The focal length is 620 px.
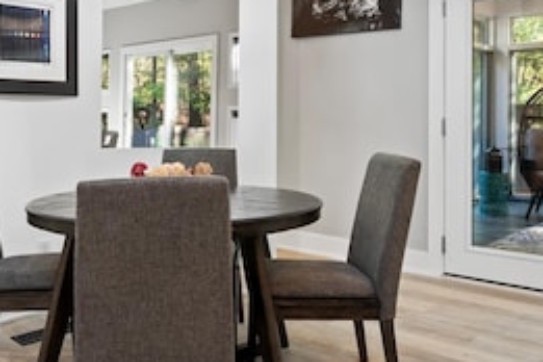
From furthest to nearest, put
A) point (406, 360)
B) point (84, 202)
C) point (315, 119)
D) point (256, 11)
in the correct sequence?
1. point (315, 119)
2. point (256, 11)
3. point (406, 360)
4. point (84, 202)

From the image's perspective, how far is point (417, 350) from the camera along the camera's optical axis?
3.00 meters

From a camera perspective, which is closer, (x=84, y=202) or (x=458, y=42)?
(x=84, y=202)

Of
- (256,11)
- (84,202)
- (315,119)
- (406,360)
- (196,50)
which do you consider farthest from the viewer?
(196,50)

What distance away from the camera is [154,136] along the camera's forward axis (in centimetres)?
776

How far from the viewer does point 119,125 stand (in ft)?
26.8

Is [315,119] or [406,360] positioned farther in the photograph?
[315,119]

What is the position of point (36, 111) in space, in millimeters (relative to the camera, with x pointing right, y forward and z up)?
(-1276, 3216, 378)

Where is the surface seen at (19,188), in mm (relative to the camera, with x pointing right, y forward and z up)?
(-1341, 3182, -36)

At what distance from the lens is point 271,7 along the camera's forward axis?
4.06m

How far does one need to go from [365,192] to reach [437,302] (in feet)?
4.36

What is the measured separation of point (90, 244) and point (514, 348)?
2176mm

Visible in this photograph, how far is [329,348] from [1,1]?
2.33 m

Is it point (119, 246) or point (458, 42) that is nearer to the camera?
point (119, 246)

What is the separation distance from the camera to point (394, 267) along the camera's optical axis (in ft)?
7.67

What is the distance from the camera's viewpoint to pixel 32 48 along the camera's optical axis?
3.13m

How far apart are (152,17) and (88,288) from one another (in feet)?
20.5

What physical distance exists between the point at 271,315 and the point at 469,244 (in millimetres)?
2349

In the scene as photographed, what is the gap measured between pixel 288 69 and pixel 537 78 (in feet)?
5.88

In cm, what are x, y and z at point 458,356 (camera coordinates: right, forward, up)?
(79, 294, -75)

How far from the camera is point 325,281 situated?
7.78 feet

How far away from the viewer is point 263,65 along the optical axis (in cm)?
410

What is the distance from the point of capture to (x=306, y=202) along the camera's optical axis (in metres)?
2.50
